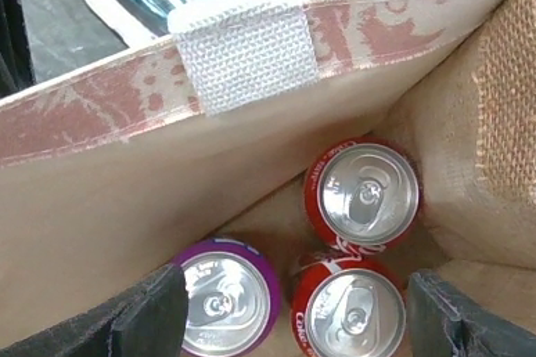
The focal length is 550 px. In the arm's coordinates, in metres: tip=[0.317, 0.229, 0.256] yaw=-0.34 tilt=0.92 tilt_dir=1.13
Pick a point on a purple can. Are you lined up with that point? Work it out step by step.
Purple can: pixel (225, 305)
Going straight down, the gripper lands at: (268, 243)
Error right in the picture: about -0.026 m
Error up in the picture: about -0.027 m
Picture right, in the arm's axes = (cos(yaw), sin(yaw)) = (cos(-0.34), sin(-0.34)) = (0.943, -0.333)
Picture up, in the arm's axes = (-sin(yaw), cos(yaw)) = (0.333, 0.943)
Move = error right * picture right + error up * picture up = -0.026 * (0.943, -0.333) + (-0.027) * (0.333, 0.943) = (-0.034, -0.017) m
Goal = tip + move = (0.317, 0.229) + (-0.034, -0.017) = (0.283, 0.212) m
Distance to move = sqrt((-0.034)^2 + (-0.017)^2) = 0.038 m
Lined up (within 0.02 m)? 0.038 >= 0.02, so no
